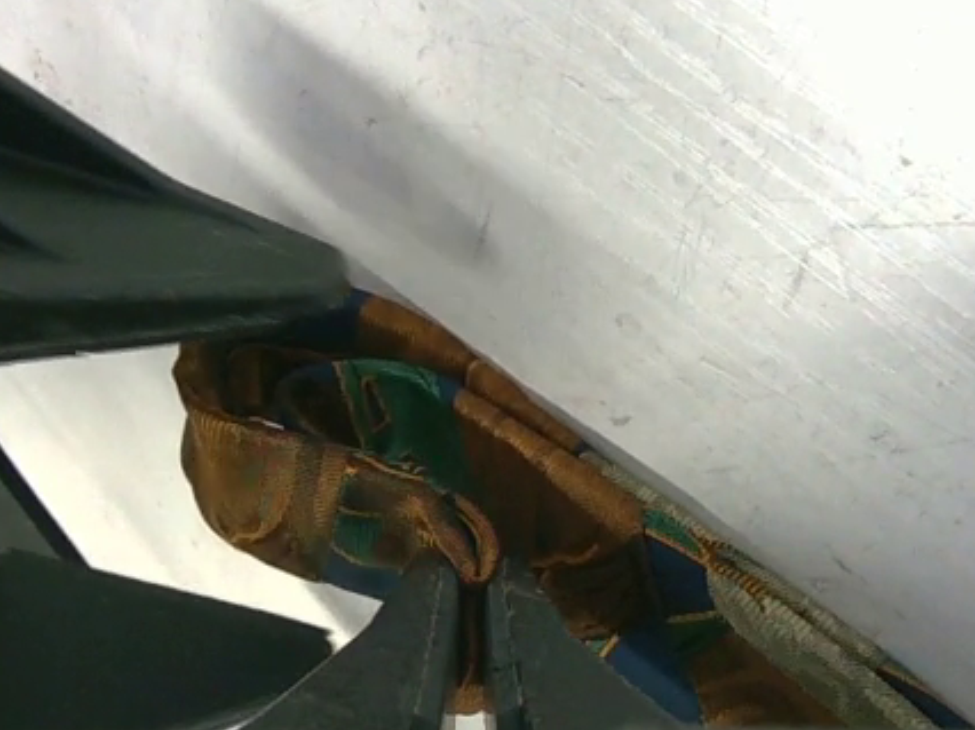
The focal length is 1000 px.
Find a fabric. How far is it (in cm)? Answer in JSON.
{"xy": [371, 454], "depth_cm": 14.8}
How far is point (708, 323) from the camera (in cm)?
12.9
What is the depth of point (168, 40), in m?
0.20
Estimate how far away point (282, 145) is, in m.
0.18
